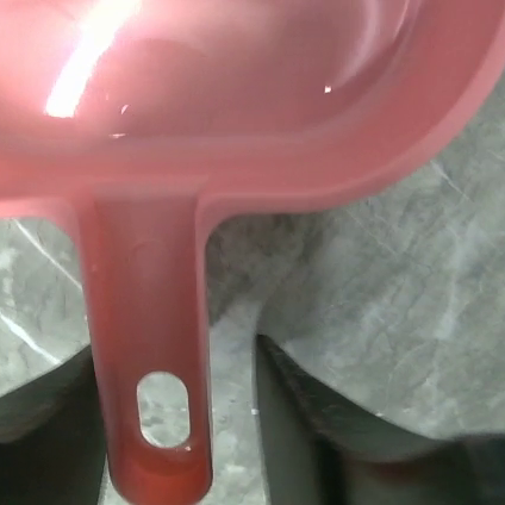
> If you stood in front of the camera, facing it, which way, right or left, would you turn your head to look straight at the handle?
right
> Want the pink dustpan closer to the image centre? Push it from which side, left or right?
left
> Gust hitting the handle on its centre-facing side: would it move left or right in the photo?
left
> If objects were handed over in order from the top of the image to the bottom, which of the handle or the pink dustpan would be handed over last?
the handle
